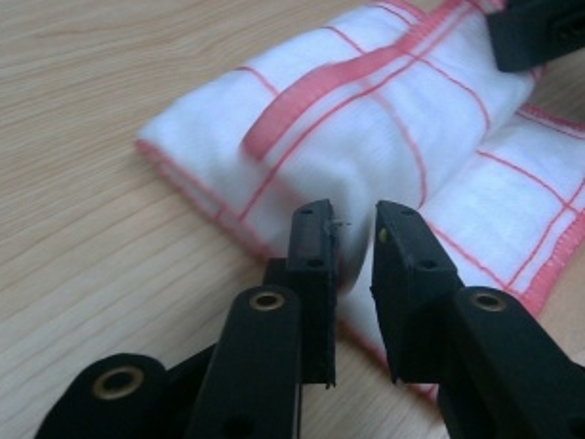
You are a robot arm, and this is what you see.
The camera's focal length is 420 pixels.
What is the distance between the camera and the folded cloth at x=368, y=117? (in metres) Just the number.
0.119
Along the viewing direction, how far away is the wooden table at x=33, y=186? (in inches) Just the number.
5.6
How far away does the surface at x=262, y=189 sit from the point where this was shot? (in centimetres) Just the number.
12.4
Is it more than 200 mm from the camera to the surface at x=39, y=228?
nope
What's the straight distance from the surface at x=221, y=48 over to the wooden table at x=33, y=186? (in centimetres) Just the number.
10.1
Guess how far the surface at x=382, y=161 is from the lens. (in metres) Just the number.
0.111
